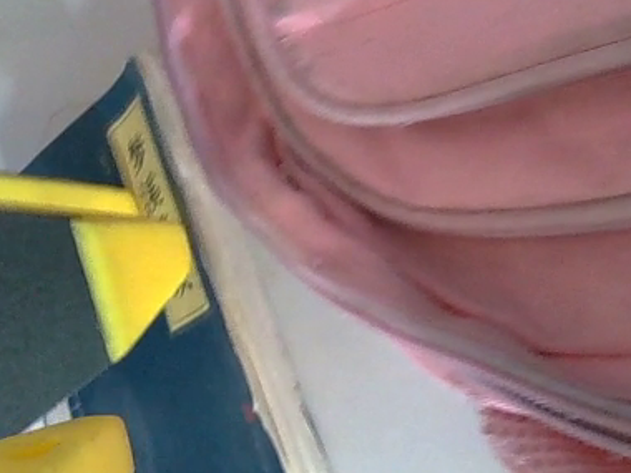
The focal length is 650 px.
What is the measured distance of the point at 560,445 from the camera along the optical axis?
0.138 metres

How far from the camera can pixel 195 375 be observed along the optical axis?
0.858ft

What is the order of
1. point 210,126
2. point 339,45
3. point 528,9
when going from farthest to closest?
point 210,126 > point 339,45 > point 528,9

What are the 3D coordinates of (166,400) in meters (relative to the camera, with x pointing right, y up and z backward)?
(-0.060, -0.067, -0.273)

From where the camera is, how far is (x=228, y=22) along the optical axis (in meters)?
0.208

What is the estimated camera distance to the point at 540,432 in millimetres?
141

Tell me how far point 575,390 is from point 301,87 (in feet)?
0.319

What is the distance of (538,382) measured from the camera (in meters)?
0.138

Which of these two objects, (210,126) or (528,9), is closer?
(528,9)

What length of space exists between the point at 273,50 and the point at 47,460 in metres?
0.120

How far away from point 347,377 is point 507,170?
0.113 metres

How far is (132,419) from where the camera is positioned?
28.7cm

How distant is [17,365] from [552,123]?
0.130 metres

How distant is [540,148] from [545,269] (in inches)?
1.12

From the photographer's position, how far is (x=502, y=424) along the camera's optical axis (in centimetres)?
14.6

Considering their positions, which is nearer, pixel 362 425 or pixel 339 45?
pixel 339 45

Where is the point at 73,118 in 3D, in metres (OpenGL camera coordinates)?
(-0.114, 0.056, -0.320)

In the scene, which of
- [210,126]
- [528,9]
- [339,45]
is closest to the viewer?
[528,9]

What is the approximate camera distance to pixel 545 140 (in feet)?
0.462

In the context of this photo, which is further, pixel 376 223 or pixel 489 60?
pixel 376 223

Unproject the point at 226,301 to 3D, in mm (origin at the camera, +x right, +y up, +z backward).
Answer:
(-33, -25, -254)

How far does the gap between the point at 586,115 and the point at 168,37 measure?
0.144 metres

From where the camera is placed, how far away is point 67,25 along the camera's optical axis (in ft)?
1.055
